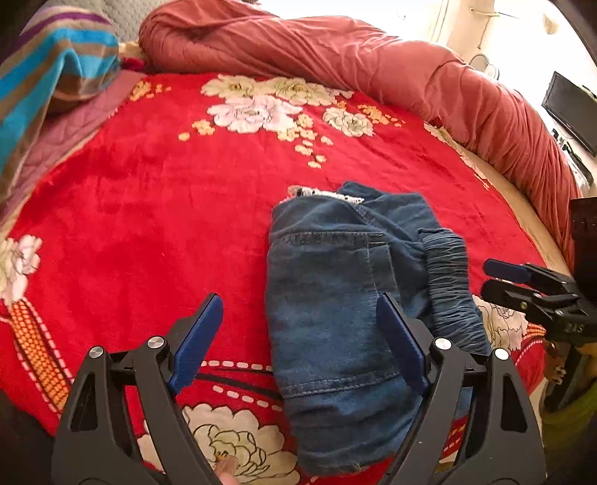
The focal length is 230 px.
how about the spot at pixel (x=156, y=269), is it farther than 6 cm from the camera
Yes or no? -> yes
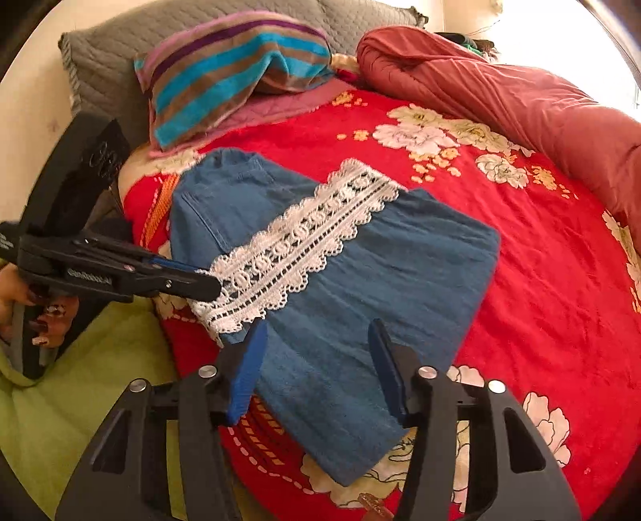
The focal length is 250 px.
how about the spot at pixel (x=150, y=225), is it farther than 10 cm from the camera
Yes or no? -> yes
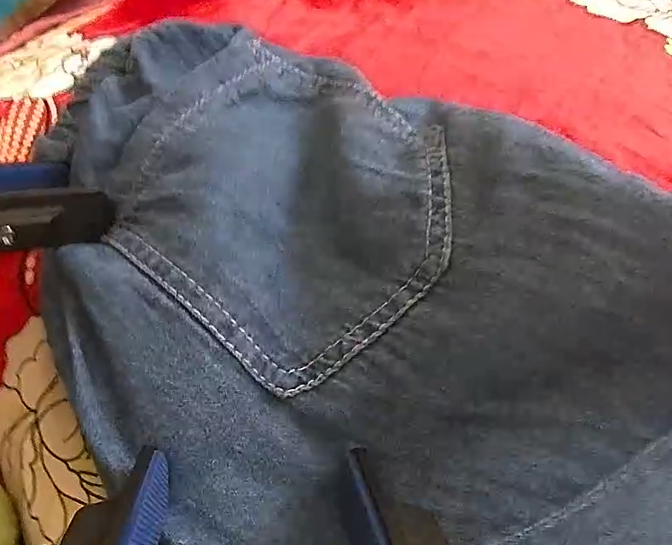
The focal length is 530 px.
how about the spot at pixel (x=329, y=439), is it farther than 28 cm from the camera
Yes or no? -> no
